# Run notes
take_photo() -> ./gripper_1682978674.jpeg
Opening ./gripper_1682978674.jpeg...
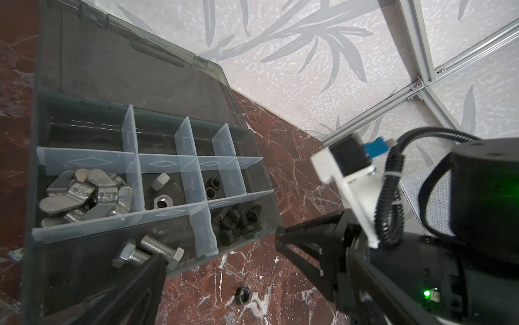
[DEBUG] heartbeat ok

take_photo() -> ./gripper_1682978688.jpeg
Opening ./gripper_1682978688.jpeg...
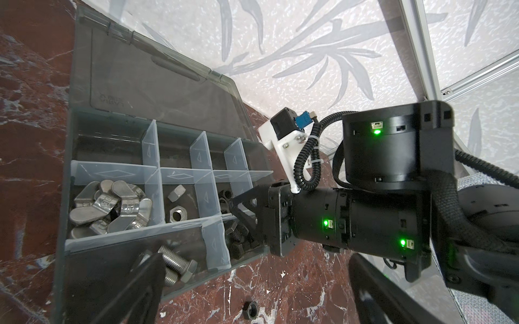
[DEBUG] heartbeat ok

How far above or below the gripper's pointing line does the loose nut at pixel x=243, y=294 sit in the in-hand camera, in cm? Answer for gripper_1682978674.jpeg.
down 20.8
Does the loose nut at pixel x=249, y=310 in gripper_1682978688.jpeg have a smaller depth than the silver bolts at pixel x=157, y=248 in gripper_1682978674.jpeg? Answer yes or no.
No.
